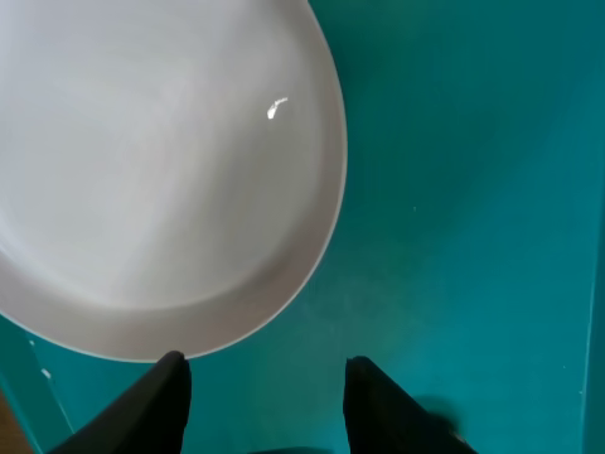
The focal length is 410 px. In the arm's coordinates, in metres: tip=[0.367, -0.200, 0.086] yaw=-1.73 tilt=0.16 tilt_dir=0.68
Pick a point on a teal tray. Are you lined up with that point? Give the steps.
Teal tray: pixel (487, 283)
Spot straight below the gripper: (290, 244)
Offset right in the picture ~ 0.083 m
Offset up in the picture ~ -0.016 m
Picture right, in the arm's axes = (cos(yaw), sin(yaw)) = (cos(-1.73), sin(-1.73)) = (-0.159, -0.987)
Picture up, in the arm's axes = (-sin(yaw), cos(yaw)) = (0.987, -0.159)
Move = offset right * picture right + offset up * picture up = 0.083 * (-0.159, -0.987) + (-0.016) * (0.987, -0.159) = (-0.029, -0.079) m
New position = tip + move = (0.367, -0.200) + (-0.029, -0.079) = (0.338, -0.279) m
Distance to move = sqrt((-0.029)**2 + (-0.079)**2) = 0.084 m
Lined up (within 0.02 m)? 0.084 >= 0.02, so no
